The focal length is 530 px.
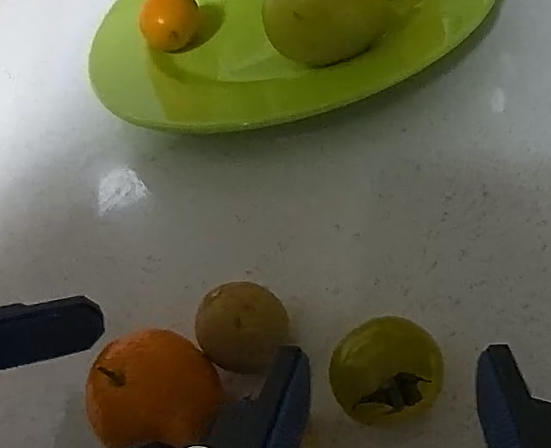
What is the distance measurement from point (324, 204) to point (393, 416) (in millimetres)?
85

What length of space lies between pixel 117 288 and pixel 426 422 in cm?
12.2

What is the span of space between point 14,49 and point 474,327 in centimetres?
38.3

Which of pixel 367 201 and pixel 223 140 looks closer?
pixel 367 201

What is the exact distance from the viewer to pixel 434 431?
0.435ft

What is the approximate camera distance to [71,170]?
24.6cm

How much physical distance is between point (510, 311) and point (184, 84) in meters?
0.172

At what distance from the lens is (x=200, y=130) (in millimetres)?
203

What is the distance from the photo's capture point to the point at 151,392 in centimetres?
12.9

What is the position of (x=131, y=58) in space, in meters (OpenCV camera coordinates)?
(-0.078, -0.084, 0.260)

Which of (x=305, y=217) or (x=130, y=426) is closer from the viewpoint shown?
(x=130, y=426)

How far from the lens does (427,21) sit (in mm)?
210

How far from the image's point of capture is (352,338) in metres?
0.133

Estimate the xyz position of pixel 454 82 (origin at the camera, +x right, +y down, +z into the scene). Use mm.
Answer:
(73, -60, 205)

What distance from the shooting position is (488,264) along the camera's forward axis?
0.510 ft

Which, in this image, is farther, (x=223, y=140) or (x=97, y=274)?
(x=223, y=140)

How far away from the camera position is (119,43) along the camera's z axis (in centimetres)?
27.0

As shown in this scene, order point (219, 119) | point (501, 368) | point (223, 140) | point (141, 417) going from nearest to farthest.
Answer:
point (501, 368)
point (141, 417)
point (219, 119)
point (223, 140)

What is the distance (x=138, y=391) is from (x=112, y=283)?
0.076 meters

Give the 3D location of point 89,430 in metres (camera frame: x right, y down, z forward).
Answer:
(-0.067, 0.070, 0.165)

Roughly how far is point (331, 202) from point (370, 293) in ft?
0.131

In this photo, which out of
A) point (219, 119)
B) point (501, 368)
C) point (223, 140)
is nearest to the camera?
point (501, 368)

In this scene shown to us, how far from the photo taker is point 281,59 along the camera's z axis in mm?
235
